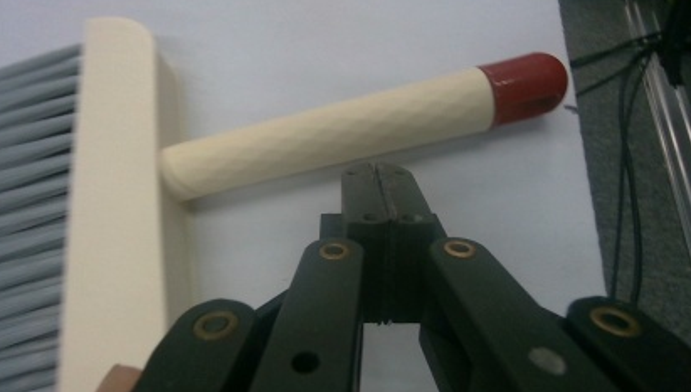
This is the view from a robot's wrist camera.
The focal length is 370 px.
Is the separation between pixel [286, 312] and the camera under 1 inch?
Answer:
no
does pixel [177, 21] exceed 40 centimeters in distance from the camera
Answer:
no
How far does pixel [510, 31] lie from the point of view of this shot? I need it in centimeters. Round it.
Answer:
17 centimeters
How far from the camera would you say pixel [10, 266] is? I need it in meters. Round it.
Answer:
0.13 meters
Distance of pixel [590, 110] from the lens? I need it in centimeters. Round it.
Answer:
114 centimeters
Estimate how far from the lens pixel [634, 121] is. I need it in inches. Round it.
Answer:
44 inches
